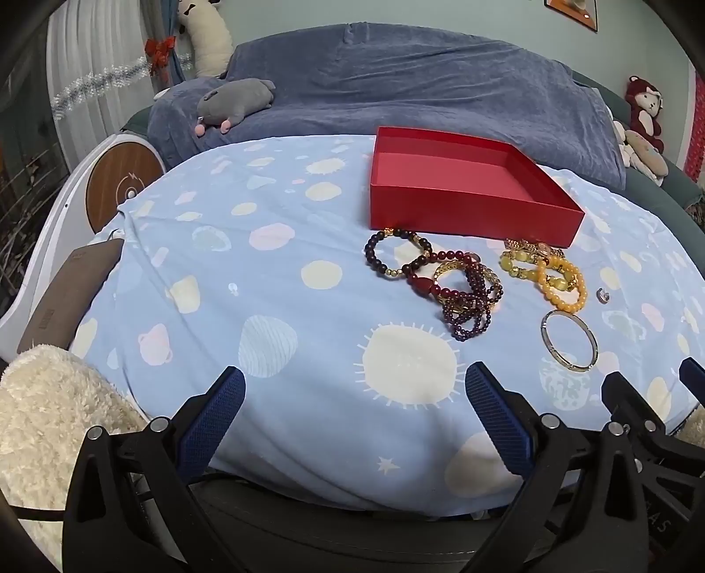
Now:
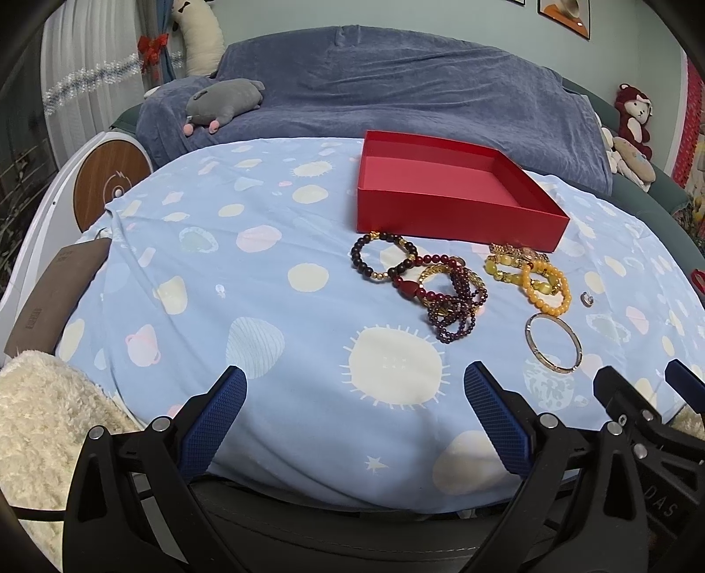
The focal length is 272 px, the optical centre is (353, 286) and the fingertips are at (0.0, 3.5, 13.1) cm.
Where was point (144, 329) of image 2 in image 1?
[157, 328]
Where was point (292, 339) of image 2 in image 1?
[305, 337]
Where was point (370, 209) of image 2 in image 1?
[384, 205]
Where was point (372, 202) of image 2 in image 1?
[386, 199]
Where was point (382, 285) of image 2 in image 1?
[396, 282]
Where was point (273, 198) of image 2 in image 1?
[287, 196]
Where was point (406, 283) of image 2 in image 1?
[420, 279]
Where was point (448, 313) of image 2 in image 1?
[464, 310]
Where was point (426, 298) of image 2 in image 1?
[441, 295]
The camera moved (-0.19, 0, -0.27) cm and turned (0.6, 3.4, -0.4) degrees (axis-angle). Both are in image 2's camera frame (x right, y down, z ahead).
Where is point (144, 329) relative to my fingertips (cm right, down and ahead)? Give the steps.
In image 1: (157, 328)
Lens distortion: too large to triangulate
Estimated depth: about 16.8 cm
Right of the camera: about -16.6 cm
Down from the camera: about 3.4 cm
From the fingertips = (right, down, depth) - fingertips = (-16.6, 3.4, 16.8) - (0.0, 3.5, 13.1) = (-16.6, -0.1, 3.7) cm
Would the fingertips close on that exact spot? no
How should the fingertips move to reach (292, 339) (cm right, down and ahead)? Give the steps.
In image 1: (305, 337)
Lens distortion: small
Corrected for the turn = (305, 337) rotated by (-0.6, -3.4, 0.4) degrees = (288, 340)
Disparity in x = 288 - 292 = -4 px, too small to triangulate
Estimated depth: about 18.0 cm
Right of the camera = (x - centre x) * depth / focal length = (292 - 353) * 18.0 / 272 = -4.0 cm
Down from the camera = (y - centre y) * depth / focal length = (339 - 286) * 18.0 / 272 = 3.5 cm
From the fingertips = (right, down, depth) - fingertips = (-4.0, 3.5, 18.0) - (0.0, 3.5, 13.1) = (-4.0, 0.0, 4.9) cm
Would the fingertips close on that exact spot? no
